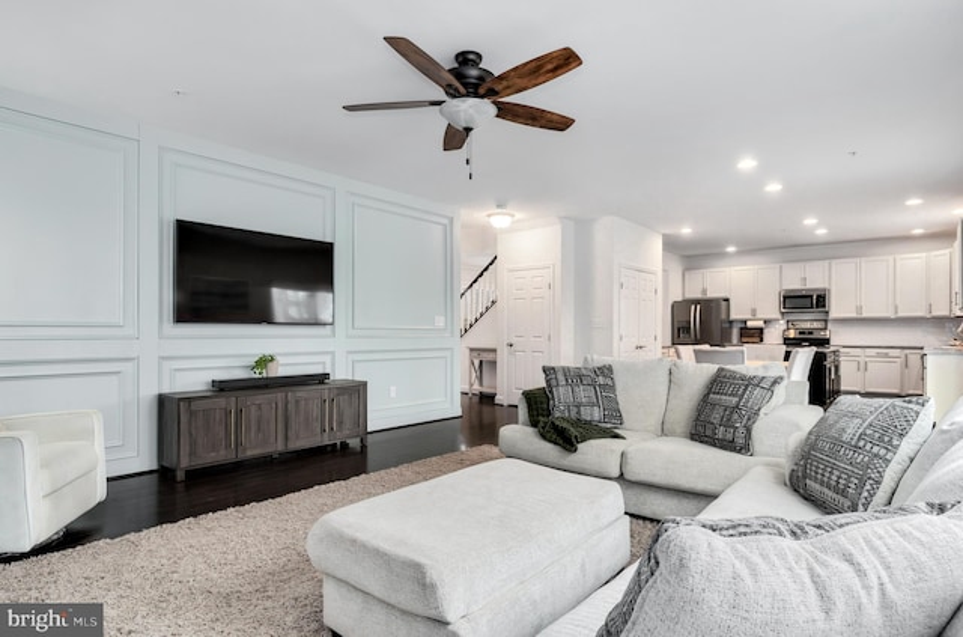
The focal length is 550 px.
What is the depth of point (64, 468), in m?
2.713
